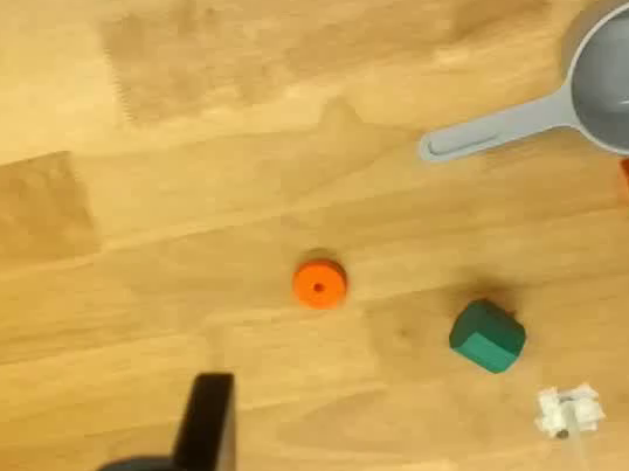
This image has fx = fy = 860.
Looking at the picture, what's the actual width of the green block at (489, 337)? roughly 4.8 cm
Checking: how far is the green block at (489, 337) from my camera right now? roughly 57.0 cm
